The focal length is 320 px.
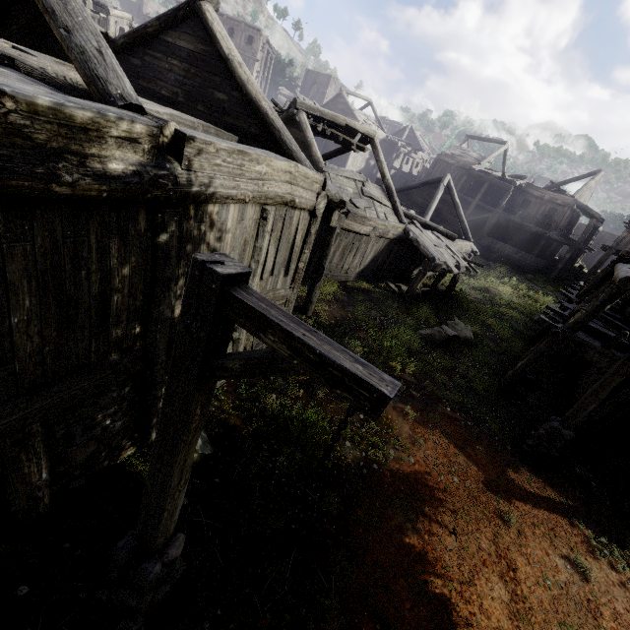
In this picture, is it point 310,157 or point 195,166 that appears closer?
point 195,166

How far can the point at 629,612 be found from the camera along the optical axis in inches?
246

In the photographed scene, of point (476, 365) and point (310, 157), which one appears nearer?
point (476, 365)

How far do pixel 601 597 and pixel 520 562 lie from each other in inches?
68.7

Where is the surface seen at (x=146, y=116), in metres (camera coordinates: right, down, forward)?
(-1.99, -2.34, 3.71)

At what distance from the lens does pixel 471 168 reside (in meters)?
30.5

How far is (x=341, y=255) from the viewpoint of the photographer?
47.5 ft

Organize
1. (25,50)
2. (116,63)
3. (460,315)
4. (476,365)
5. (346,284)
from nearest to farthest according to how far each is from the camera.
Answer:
(116,63) → (25,50) → (476,365) → (346,284) → (460,315)

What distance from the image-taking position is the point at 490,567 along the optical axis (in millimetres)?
6113

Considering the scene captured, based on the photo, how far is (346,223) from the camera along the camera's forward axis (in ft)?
43.8

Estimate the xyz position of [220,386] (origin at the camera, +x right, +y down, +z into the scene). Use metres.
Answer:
(-2.26, 1.70, 7.50)

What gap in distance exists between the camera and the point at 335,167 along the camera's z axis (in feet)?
45.0

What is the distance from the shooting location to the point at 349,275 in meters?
15.7

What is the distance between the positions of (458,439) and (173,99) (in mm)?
12121

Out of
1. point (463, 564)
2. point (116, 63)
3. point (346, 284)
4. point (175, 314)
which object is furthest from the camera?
point (346, 284)

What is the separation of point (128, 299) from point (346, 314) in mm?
9511

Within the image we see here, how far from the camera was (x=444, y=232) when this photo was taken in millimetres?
18828

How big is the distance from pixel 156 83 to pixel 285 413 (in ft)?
30.9

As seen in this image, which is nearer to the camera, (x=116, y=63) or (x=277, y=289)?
(x=116, y=63)

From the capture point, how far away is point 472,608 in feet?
17.7

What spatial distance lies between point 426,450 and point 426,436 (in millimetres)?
456

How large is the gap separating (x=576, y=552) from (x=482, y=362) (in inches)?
286

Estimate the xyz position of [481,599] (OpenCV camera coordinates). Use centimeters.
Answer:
(293, 501, 554)
